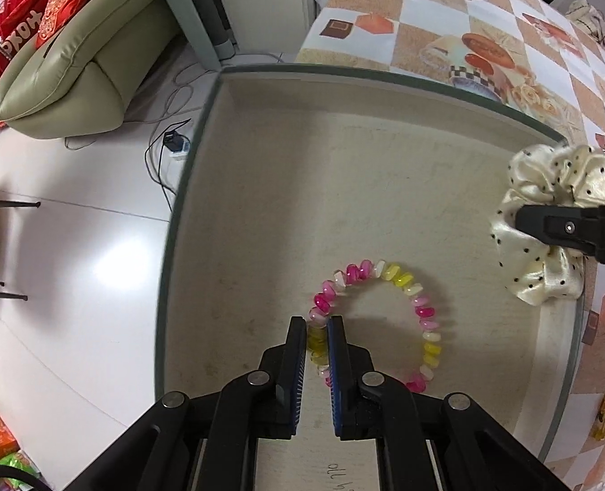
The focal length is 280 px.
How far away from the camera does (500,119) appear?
11.6cm

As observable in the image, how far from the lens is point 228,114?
139 mm

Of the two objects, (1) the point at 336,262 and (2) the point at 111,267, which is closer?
(1) the point at 336,262

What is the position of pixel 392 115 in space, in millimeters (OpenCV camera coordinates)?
(51, -76, 142)

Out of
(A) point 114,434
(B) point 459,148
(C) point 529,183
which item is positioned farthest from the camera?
(A) point 114,434

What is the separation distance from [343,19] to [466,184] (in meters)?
0.163

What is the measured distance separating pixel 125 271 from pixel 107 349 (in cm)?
29.2

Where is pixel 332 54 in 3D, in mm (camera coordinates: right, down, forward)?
(19, -134, 159)

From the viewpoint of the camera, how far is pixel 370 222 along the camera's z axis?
136 millimetres

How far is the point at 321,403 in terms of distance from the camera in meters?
0.123

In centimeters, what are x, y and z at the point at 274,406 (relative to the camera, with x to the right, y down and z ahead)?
(-0.9, 4.6, 7.0)

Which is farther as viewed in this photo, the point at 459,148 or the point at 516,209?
the point at 459,148

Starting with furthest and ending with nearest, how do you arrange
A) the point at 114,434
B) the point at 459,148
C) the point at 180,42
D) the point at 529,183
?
the point at 180,42
the point at 114,434
the point at 459,148
the point at 529,183

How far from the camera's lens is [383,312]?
127 mm

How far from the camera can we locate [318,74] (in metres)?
0.124

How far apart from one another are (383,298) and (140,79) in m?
0.972

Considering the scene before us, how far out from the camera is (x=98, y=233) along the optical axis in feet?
2.578

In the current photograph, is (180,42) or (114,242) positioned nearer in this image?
(114,242)

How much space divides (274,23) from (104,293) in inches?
41.47

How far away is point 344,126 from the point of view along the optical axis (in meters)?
0.146

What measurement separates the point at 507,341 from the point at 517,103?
6.91 inches

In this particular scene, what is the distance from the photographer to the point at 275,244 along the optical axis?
13.8cm

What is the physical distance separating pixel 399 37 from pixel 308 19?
0.756 m
